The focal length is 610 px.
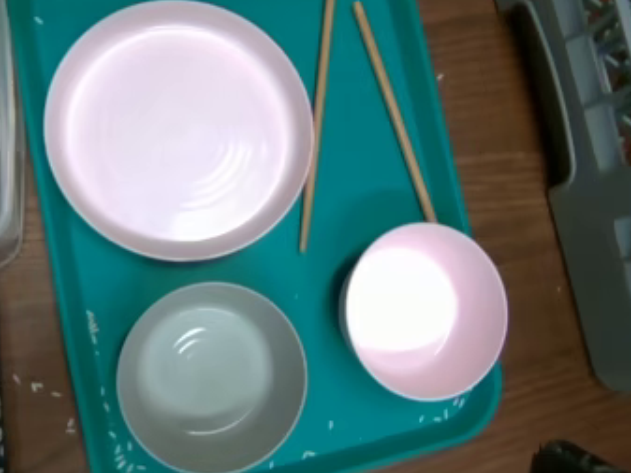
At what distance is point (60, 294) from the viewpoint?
38.3 cm

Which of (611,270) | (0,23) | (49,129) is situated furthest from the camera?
(611,270)

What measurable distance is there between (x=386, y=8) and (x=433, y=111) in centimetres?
9.2

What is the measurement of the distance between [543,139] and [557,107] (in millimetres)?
36

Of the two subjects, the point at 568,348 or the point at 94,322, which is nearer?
the point at 94,322

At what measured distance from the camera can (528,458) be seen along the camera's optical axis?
0.488 meters

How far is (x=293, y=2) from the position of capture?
0.472 m

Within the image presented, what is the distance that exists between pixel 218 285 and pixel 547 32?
1.057ft

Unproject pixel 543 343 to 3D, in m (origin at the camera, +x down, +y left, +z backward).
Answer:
(0.085, -0.179, -0.505)

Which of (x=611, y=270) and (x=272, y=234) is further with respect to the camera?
(x=611, y=270)

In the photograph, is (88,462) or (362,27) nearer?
(88,462)

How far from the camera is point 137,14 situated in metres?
0.412

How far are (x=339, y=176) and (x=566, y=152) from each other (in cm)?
18.1

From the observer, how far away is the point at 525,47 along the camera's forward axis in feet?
1.743

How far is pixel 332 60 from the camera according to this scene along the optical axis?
1.564 ft

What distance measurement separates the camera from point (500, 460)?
48.0cm

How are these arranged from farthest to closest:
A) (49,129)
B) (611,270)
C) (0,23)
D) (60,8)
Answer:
(611,270) > (60,8) > (49,129) > (0,23)

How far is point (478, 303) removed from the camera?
453 mm

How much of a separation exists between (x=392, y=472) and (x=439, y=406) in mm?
60

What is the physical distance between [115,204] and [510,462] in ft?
1.165

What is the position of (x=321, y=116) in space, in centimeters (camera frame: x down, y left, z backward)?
(-9.0, -0.3, -46.5)

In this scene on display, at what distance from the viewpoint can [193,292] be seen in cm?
38.5

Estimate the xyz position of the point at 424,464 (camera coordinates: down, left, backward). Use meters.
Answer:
(0.170, -0.080, -0.461)
